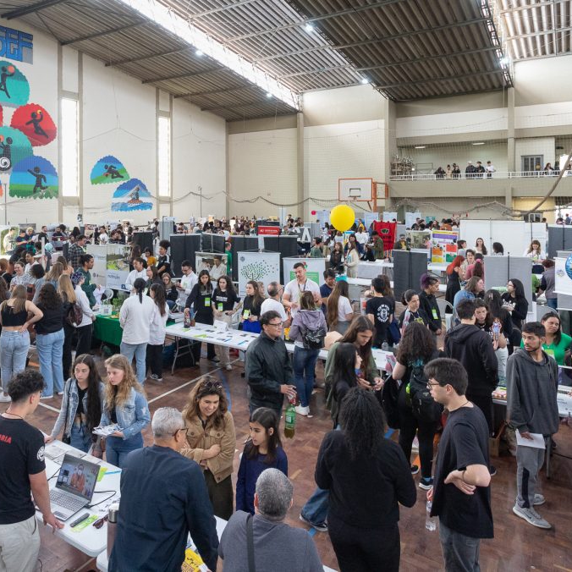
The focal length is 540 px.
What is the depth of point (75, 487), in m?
3.07
